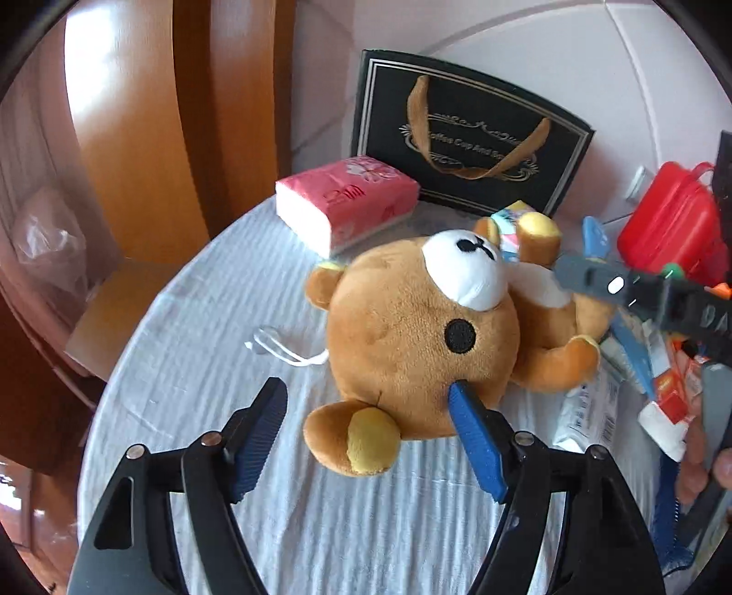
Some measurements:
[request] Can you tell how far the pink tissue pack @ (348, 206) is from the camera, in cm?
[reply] 22.5cm
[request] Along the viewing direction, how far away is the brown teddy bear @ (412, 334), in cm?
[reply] 11.5cm
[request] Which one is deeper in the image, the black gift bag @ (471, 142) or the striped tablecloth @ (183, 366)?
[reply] The black gift bag
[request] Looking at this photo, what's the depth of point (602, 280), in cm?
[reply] 9.2cm
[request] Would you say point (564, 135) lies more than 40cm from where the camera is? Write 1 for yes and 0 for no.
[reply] 0
